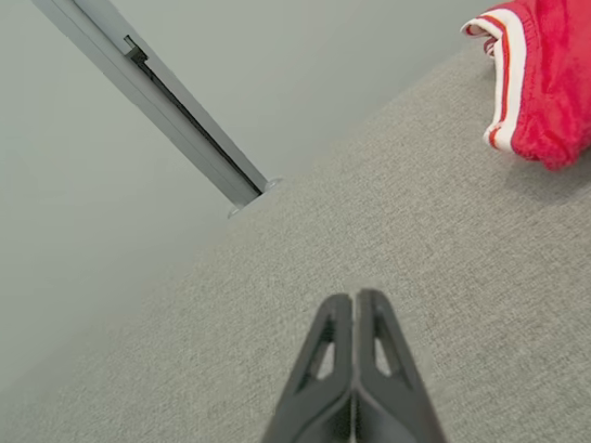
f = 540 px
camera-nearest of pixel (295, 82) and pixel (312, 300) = pixel (312, 300)
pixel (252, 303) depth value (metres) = 0.320
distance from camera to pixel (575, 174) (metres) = 0.228
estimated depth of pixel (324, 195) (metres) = 0.371
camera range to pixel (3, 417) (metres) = 0.467
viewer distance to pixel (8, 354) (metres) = 0.921
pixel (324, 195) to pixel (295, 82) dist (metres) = 0.421
